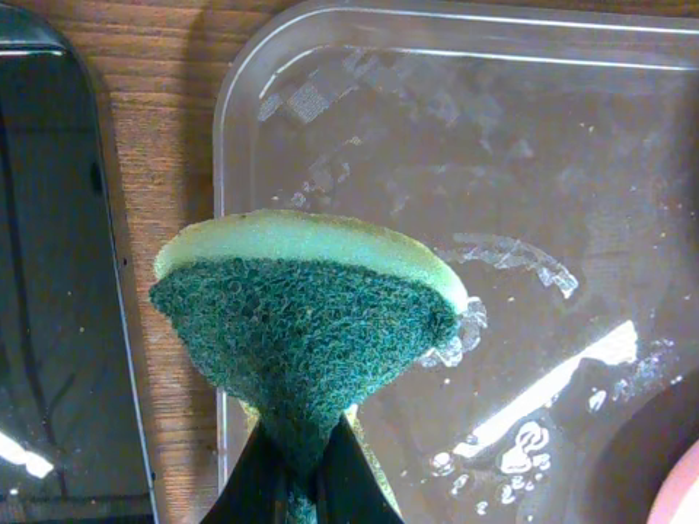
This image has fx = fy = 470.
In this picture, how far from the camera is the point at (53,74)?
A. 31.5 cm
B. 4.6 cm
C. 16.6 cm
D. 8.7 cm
C
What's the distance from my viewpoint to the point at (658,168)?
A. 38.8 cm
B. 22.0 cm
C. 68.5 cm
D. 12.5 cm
B
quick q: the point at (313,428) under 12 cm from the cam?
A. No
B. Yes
B
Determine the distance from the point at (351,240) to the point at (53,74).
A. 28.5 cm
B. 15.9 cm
B
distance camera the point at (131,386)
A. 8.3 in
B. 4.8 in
A
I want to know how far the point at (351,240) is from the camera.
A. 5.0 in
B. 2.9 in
B
